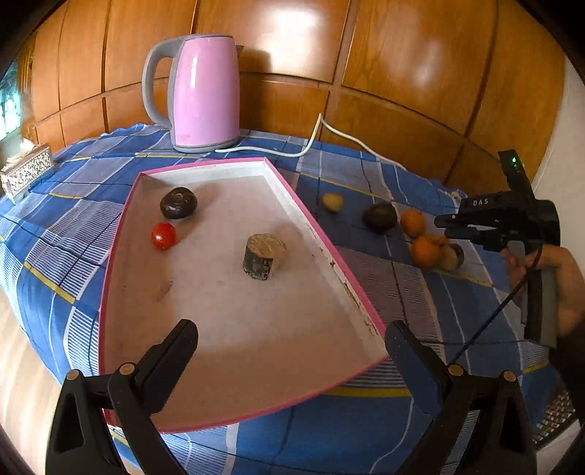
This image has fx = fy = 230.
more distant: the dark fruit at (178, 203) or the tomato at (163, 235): dark fruit
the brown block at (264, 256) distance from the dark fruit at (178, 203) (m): 0.12
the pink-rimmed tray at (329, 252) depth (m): 0.19
